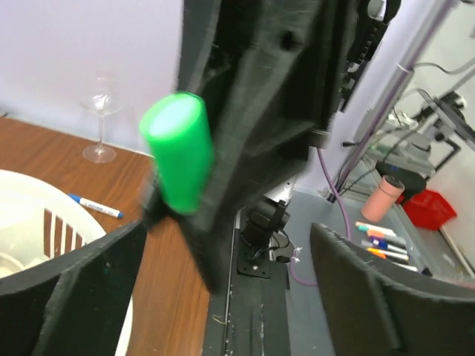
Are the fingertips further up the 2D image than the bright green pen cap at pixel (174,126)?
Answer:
no
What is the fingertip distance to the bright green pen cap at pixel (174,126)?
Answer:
77 millimetres
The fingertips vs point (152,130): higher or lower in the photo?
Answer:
lower
